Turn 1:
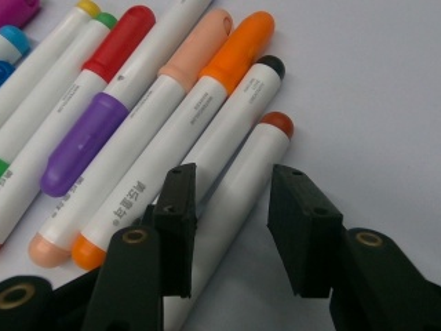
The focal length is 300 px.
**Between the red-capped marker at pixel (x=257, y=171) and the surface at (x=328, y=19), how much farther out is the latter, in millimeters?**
~38 mm

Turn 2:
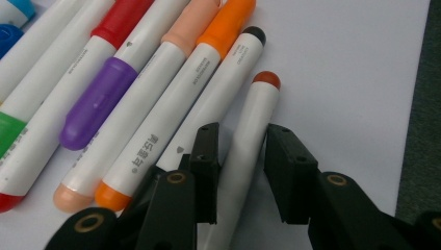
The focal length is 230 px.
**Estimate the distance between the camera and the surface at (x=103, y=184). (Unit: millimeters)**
~97 mm

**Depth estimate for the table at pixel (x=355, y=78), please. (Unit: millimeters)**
~130 mm

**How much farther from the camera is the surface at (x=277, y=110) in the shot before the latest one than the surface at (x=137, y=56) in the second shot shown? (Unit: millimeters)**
22 mm

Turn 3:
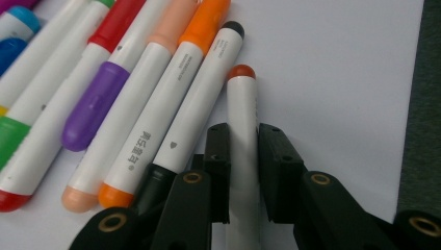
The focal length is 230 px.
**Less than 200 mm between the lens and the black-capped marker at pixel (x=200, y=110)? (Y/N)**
Y

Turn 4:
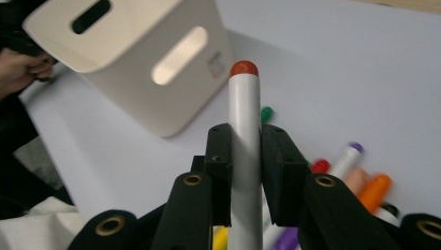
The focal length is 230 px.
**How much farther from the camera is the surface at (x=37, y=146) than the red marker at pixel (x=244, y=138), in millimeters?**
~1409 mm

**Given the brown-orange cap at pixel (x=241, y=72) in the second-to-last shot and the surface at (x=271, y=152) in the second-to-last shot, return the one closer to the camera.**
the surface at (x=271, y=152) in the second-to-last shot

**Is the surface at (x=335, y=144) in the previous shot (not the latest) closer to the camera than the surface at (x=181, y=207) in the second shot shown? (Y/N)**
N

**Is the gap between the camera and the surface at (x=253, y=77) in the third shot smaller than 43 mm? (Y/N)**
N

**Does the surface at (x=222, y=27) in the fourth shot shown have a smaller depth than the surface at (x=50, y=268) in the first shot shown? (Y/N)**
N

